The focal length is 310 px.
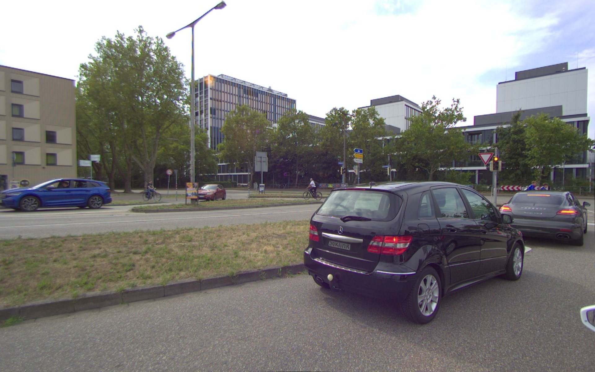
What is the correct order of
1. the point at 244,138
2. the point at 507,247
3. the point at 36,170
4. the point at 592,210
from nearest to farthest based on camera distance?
the point at 507,247 < the point at 592,210 < the point at 36,170 < the point at 244,138

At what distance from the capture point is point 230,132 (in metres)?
64.1

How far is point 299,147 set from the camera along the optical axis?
174 ft

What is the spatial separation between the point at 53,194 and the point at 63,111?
3304 centimetres

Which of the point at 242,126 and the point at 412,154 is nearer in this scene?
the point at 412,154

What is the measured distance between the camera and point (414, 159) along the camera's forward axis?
4432 cm

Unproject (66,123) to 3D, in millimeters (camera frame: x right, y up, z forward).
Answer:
(-30982, 8280, 40483)

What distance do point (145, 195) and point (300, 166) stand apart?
32655 millimetres

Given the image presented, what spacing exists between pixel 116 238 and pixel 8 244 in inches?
62.5

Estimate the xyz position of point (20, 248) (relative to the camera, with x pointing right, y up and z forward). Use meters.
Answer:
(-4.67, -0.96, 5.10)

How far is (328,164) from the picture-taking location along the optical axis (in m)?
53.3

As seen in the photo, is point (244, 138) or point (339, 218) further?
point (244, 138)

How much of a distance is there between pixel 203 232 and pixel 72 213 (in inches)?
349

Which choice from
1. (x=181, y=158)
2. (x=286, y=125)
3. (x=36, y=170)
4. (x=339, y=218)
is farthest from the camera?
(x=181, y=158)

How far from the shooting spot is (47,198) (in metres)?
14.9

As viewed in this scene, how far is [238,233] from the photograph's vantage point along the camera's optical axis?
7.13 m

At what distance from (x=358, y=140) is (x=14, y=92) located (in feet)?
146

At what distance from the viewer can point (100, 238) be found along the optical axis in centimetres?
586

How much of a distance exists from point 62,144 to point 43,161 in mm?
2898

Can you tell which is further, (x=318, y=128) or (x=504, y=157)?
(x=318, y=128)

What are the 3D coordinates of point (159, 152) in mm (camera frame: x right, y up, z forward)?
(-34368, 8389, 74881)

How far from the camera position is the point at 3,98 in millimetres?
36015

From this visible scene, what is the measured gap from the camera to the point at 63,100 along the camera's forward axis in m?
40.2
